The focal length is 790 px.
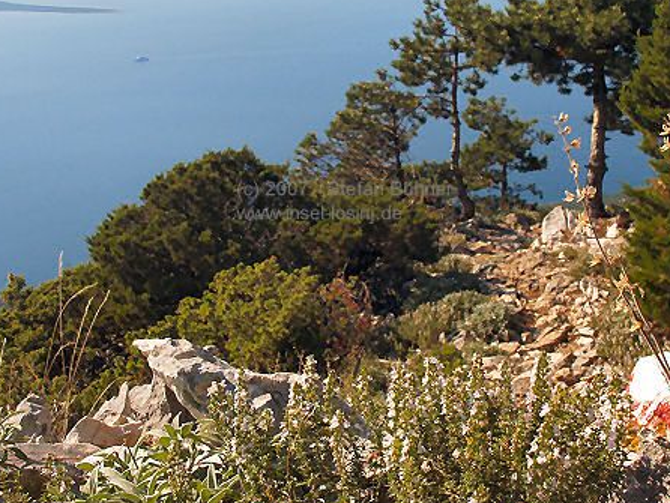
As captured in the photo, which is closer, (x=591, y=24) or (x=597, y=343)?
(x=597, y=343)

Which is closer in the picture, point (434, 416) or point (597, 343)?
point (434, 416)

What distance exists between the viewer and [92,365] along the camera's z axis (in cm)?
1033

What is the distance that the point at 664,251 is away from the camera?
8.85 meters

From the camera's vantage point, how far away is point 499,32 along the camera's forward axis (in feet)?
58.6

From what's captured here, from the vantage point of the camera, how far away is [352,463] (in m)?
2.65

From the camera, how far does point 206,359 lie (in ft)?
15.0

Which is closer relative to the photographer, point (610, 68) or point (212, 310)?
point (212, 310)

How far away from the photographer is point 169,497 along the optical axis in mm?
2529

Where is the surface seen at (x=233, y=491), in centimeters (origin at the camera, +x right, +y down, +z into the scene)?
(-33, 79, 267)

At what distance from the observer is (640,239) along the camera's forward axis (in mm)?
9482

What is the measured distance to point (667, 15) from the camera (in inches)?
477

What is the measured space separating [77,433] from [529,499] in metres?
2.40

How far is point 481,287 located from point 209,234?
4651 mm

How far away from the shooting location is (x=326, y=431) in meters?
2.72

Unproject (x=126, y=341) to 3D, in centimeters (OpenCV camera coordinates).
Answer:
(-278, 120, 1069)

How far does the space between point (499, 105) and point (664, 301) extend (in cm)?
1721

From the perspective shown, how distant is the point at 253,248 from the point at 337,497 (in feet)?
38.3

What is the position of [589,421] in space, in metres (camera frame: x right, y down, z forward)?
(0.81, 0.53, 2.53)

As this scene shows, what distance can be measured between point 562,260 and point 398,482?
10.6 meters

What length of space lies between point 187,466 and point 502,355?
635 centimetres

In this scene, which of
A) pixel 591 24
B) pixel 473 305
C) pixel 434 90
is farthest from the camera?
pixel 434 90

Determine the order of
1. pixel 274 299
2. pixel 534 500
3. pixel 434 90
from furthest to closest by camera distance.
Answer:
pixel 434 90 → pixel 274 299 → pixel 534 500
